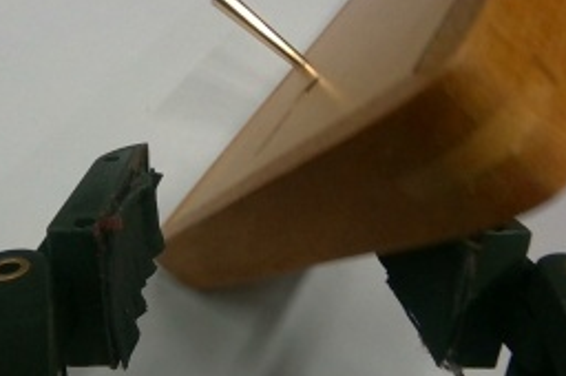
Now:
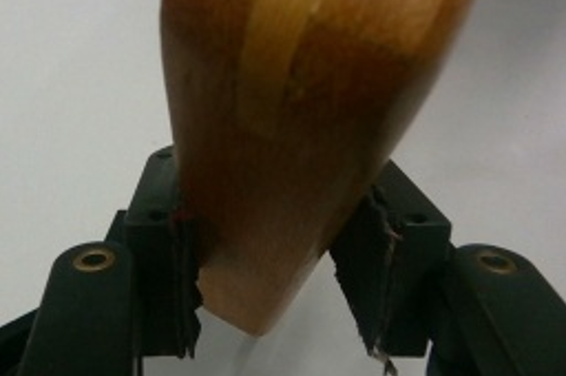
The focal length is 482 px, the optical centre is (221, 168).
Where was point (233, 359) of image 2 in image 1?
[216, 329]
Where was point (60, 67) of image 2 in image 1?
[49, 27]
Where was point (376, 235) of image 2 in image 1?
on the gripper
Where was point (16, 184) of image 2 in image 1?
out of view
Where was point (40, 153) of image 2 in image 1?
[21, 108]
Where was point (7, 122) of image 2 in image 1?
out of view
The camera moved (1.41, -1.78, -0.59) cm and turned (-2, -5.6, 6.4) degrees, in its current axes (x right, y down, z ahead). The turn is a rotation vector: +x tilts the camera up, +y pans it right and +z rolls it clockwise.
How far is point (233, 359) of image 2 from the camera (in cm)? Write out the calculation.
In image 1: (216, 329)
Lens distortion: small
Without the rotation = (216, 329) rotated by (2, 5.6, -6.4) degrees = (280, 308)
Parallax in y = 308 - 359 = -51 px
Pixels from centre = 308 - 168 = 140 px
Depth = (focal length * move down - pixels from centre * move ahead) / parallax = (482 * (-1.78) - 140 * (-0.59)) / (-51) = (-857.96 - (-82.6)) / (-51) = -775.36 / (-51) = 15.2 cm
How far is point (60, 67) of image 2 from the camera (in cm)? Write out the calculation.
In image 1: (49, 27)
Lens distortion: small
Without the rotation = (49, 27) rotated by (2, 5.6, -6.4) degrees = (84, 30)
Parallax in y = 30 - 67 = -37 px
Pixels from centre = 30 - 168 = -138 px
Depth = (focal length * move down - pixels from centre * move ahead) / parallax = (482 * (-1.78) - (-138) * (-0.59)) / (-37) = (-857.96 - 81.42) / (-37) = -939.38 / (-37) = 25.4 cm
